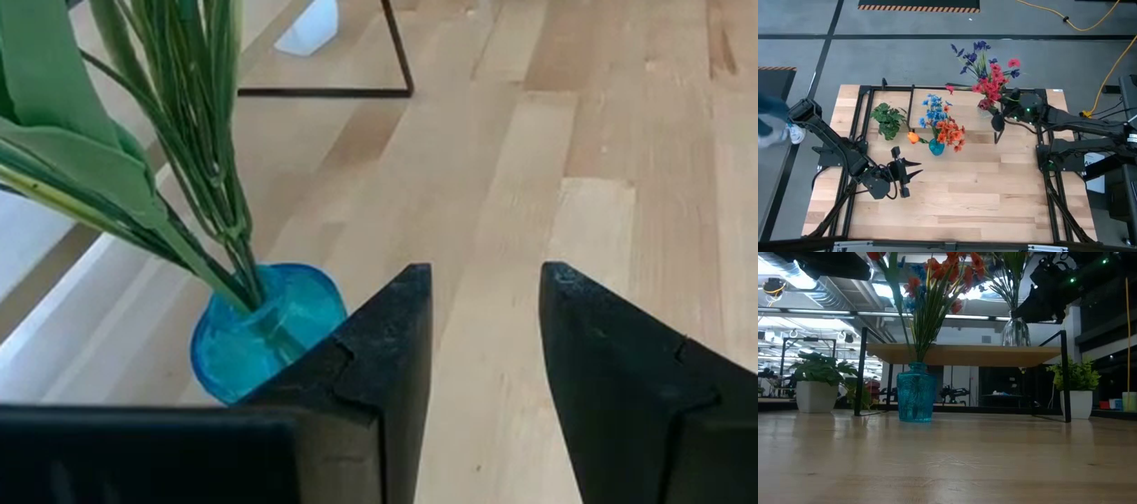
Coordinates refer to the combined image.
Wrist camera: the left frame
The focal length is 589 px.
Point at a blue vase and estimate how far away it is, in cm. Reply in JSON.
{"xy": [258, 328], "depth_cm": 25.3}
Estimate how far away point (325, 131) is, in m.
0.508
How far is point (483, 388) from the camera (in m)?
0.302
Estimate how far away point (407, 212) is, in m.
0.410
